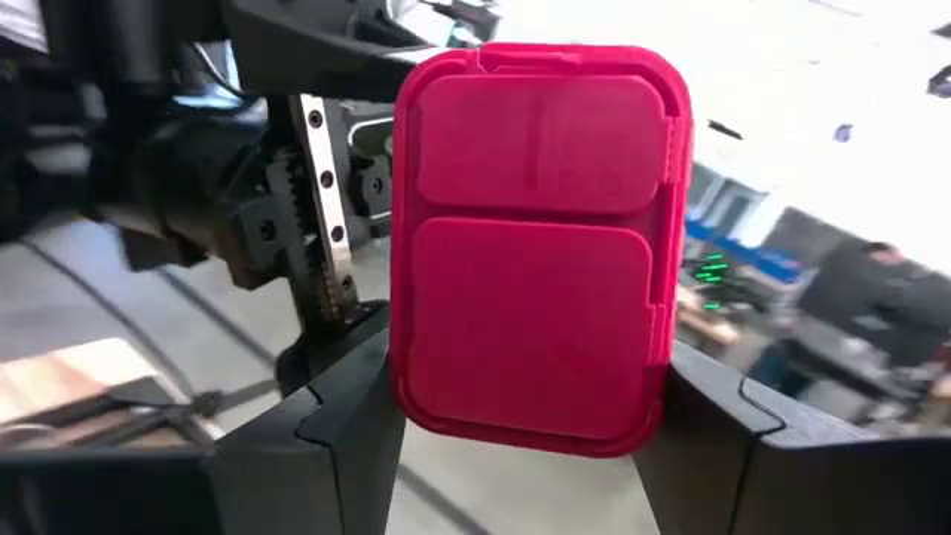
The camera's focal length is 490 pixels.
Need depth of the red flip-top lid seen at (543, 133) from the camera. About 7.6 centimeters
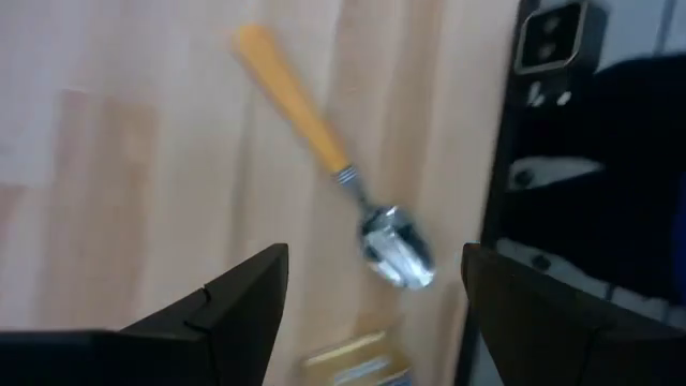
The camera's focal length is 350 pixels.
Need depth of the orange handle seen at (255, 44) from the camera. About 19.4 centimeters
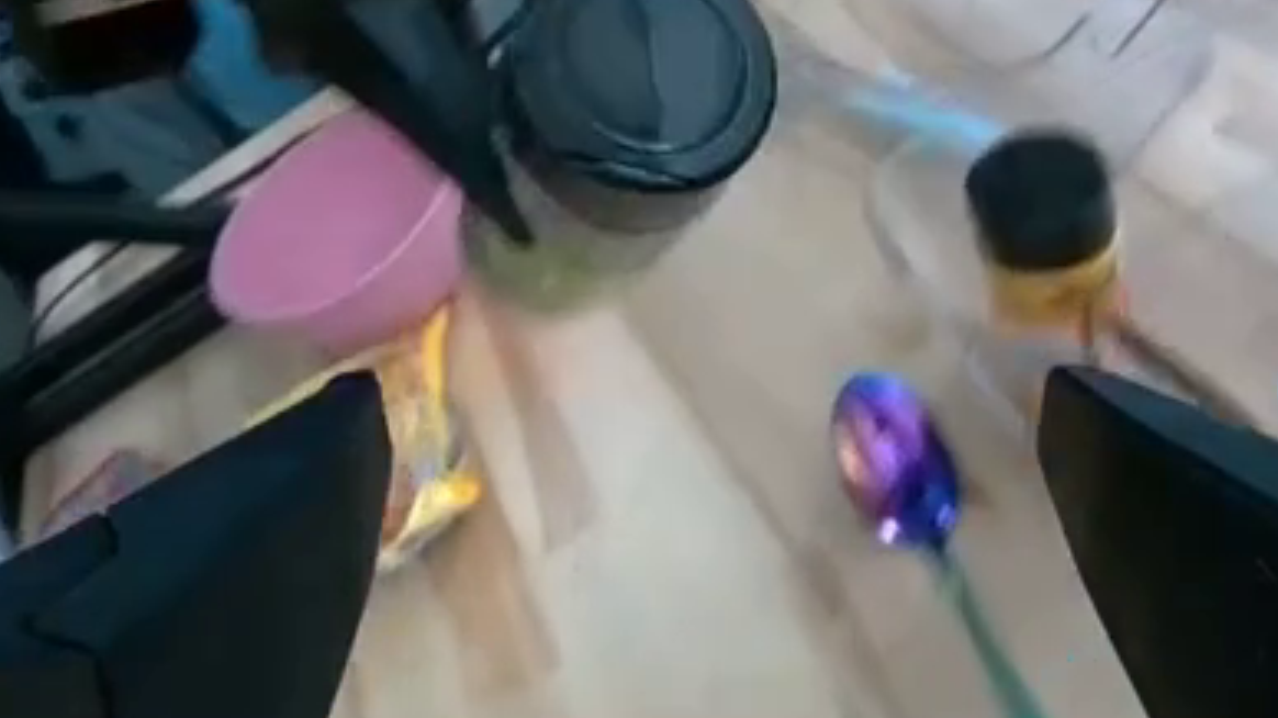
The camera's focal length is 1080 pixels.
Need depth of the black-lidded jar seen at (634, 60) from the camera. About 17.7 centimeters
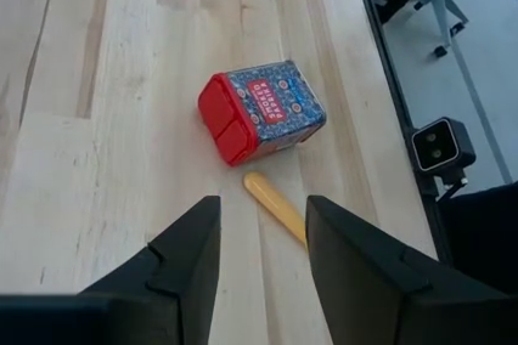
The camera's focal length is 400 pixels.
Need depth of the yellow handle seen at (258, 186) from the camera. About 31.1 centimeters
